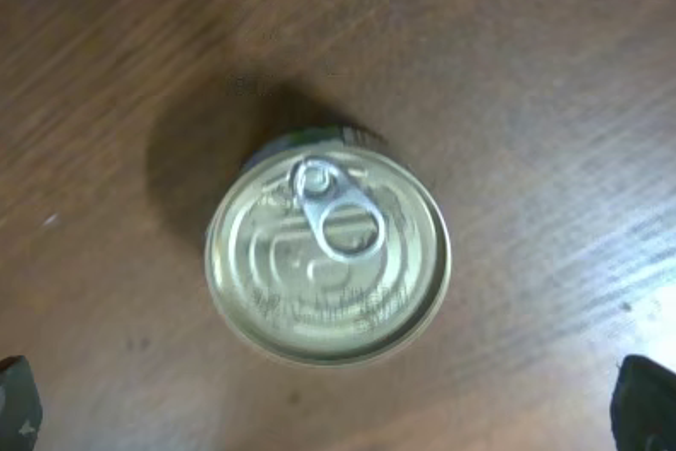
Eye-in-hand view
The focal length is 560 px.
Before I do anything, I need to know how wide the silver pull-tab can @ (328, 251) is. Measure in centimeters. Answer: 7.5 centimeters
